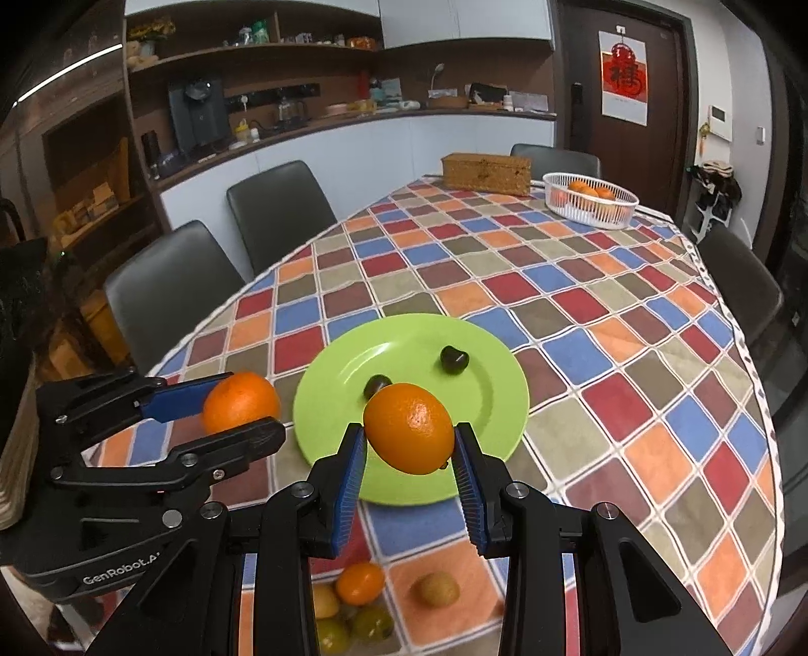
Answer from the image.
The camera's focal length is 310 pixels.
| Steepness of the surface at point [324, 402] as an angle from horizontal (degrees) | 19 |
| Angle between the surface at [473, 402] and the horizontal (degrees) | 6 |
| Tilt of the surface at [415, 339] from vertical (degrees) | 70 |
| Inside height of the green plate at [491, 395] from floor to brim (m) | 0.015 |
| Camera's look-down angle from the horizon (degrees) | 40 |
